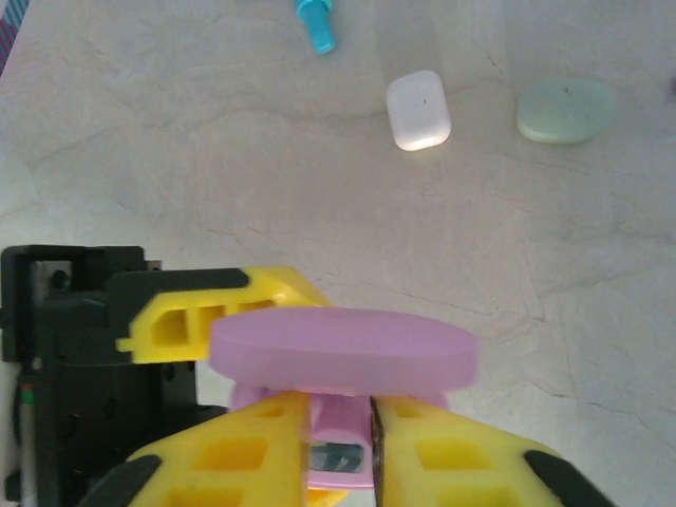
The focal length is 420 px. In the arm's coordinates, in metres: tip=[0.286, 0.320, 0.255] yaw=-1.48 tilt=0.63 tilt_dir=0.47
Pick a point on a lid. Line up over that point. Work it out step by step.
Lid: at (343, 349)
Spot straight below the gripper: (354, 397)
Offset right in the picture ≈ 0.005 m (as if seen from straight overhead; perspective puts the point's pixel left of the landing spot)
Offset up in the picture ≈ 0.016 m
Picture right, in the arm's axes = (cos(yaw), sin(yaw)) = (cos(-1.48), sin(-1.48)) = (0.091, -0.996)
Picture up, in the arm's axes = (-sin(yaw), cos(yaw)) = (0.996, 0.091)
Move = offset right × picture right + offset up × picture up = 0.005 × (0.091, -0.996) + 0.016 × (0.996, 0.091) = (0.016, -0.004) m
Target = tip + move = (0.286, 0.320) + (0.016, -0.004) = (0.302, 0.316) m
Distance to move = √(0.016² + (-0.004)²) = 0.016 m
Lined up before the move (within 0.02 m)? 0.016 < 0.02, so yes
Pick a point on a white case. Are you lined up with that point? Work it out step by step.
White case: at (418, 110)
Spot straight below the gripper: (354, 397)
Offset right in the picture ≈ 0.008 m
Offset up in the picture ≈ 0.171 m
Picture right, in the arm's axes = (cos(yaw), sin(yaw)) = (cos(-1.48), sin(-1.48)) = (0.091, -0.996)
Picture up, in the arm's axes = (-sin(yaw), cos(yaw)) = (0.996, 0.091)
Move = offset right × picture right + offset up × picture up = 0.008 × (0.091, -0.996) + 0.171 × (0.996, 0.091) = (0.171, 0.008) m
Target = tip + move = (0.286, 0.320) + (0.171, 0.008) = (0.457, 0.328) m
Distance to move = √(0.171² + 0.008²) = 0.171 m
Lined up (within 0.02 m)? 0.171 ≥ 0.02, so no
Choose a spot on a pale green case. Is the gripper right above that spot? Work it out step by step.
Pale green case: at (566, 109)
Spot straight below the gripper: (354, 397)
Offset right in the picture ≈ 0.106 m
Offset up in the picture ≈ 0.155 m
Picture right, in the arm's axes = (cos(yaw), sin(yaw)) = (cos(-1.48), sin(-1.48)) = (0.091, -0.996)
Picture up, in the arm's axes = (-sin(yaw), cos(yaw)) = (0.996, 0.091)
Move = offset right × picture right + offset up × picture up = 0.106 × (0.091, -0.996) + 0.155 × (0.996, 0.091) = (0.164, -0.091) m
Target = tip + move = (0.286, 0.320) + (0.164, -0.091) = (0.450, 0.229) m
Distance to move = √(0.164² + (-0.091)²) = 0.188 m
Lined up (within 0.02 m)? 0.188 ≥ 0.02, so no
